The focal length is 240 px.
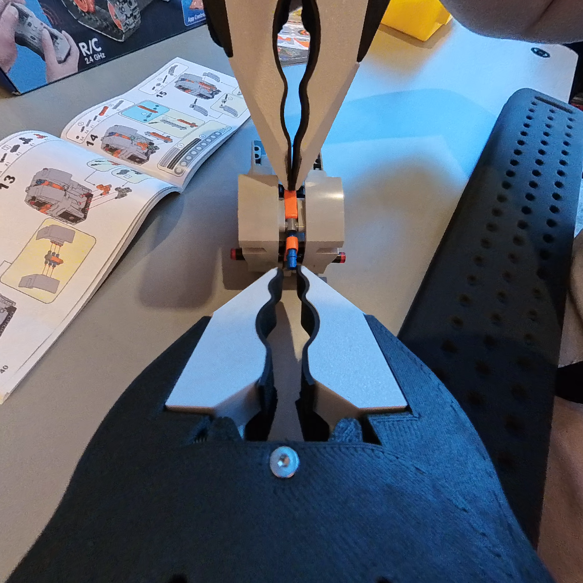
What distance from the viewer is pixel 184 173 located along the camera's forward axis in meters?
0.213

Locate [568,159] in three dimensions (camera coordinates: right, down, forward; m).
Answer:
(0.304, -0.144, 0.269)

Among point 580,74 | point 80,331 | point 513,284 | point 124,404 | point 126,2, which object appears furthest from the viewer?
point 580,74

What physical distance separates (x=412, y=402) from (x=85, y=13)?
0.427m

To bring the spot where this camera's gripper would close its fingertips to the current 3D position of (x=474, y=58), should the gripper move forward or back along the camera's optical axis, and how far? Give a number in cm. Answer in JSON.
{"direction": "forward", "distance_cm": 24.8}

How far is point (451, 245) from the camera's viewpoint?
20.5cm

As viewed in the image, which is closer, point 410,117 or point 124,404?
point 124,404

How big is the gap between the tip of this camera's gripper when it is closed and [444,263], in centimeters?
13.0

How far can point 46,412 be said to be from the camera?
0.453 ft

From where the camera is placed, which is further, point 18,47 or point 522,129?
point 522,129

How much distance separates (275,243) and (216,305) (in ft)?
0.216

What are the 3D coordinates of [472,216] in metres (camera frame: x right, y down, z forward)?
(0.161, -0.067, 0.218)

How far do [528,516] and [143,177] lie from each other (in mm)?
325

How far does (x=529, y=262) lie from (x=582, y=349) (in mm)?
73

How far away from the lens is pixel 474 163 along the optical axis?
0.282 m

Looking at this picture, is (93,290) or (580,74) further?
(580,74)

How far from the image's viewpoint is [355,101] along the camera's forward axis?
1.009 feet

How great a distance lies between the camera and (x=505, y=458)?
0.136 m

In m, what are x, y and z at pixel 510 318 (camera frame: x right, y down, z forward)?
(0.157, 0.019, 0.176)

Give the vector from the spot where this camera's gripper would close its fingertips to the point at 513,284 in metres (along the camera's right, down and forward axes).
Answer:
(0.172, 0.009, 0.036)

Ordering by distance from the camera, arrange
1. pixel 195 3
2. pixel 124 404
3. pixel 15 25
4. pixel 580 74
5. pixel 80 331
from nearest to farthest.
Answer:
1. pixel 124 404
2. pixel 80 331
3. pixel 15 25
4. pixel 195 3
5. pixel 580 74

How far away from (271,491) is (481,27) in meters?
0.391

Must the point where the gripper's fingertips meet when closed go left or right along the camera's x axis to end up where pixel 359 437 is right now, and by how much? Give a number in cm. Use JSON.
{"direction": "right", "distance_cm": 1.6}

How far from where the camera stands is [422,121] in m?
0.305

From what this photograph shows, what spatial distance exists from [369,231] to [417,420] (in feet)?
0.612

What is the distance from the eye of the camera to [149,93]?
0.867 ft

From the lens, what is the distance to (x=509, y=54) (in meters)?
0.422
